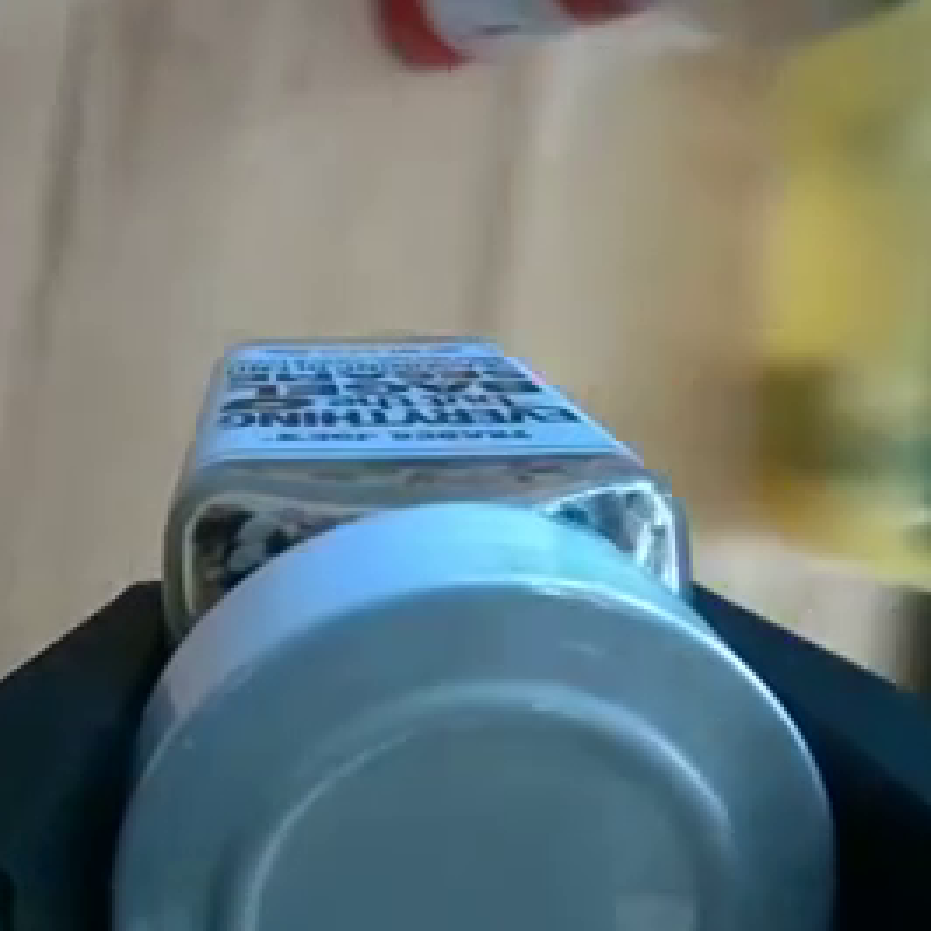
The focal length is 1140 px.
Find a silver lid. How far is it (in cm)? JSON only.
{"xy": [481, 841], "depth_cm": 6.6}
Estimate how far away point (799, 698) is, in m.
0.081
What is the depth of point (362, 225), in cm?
30.0
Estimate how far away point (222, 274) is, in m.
0.279
